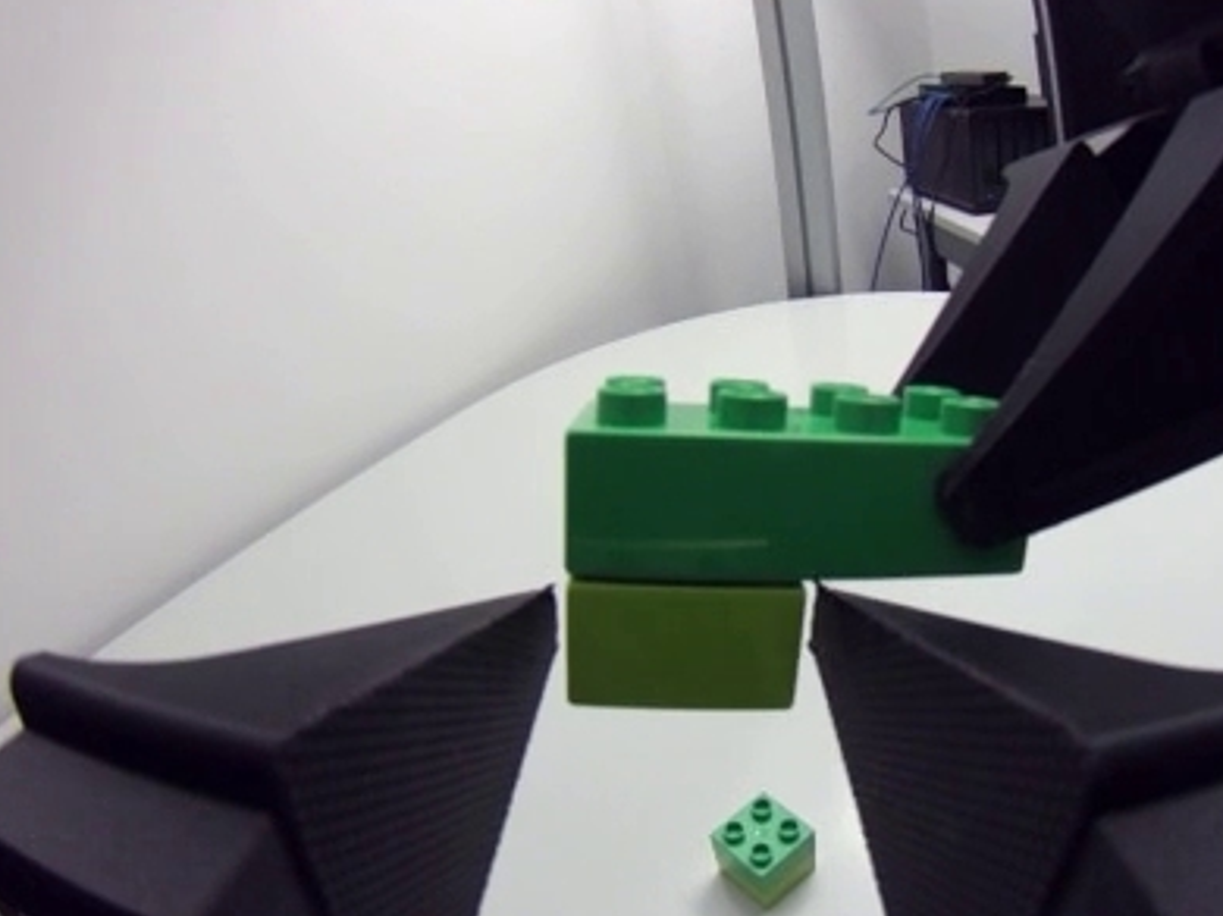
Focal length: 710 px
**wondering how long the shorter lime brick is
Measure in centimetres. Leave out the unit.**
3.1

